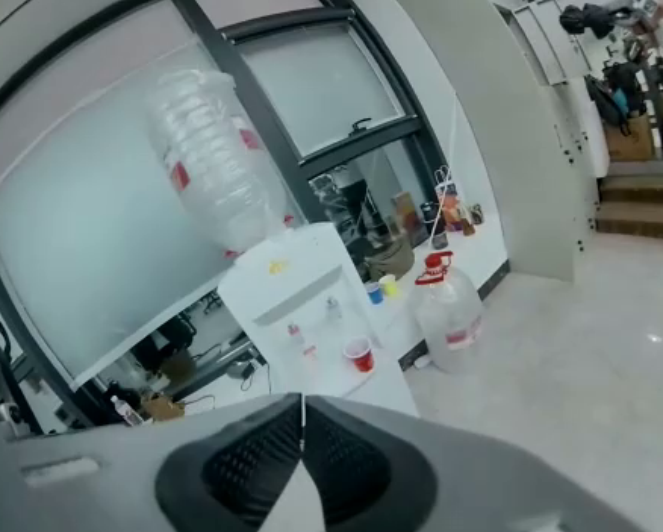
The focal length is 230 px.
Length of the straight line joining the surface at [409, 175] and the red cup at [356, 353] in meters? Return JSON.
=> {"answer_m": 1.427}
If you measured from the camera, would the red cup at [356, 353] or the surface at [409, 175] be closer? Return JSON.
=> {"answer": "red cup at [356, 353]"}
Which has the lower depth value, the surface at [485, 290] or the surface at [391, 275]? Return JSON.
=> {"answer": "surface at [391, 275]"}
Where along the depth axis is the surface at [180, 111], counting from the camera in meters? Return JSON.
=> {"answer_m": 0.401}
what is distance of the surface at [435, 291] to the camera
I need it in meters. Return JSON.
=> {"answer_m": 0.837}
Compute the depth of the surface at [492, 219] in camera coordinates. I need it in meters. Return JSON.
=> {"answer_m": 1.242}
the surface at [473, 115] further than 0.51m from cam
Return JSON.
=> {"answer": true}
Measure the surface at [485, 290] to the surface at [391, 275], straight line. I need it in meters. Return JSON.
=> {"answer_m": 0.652}
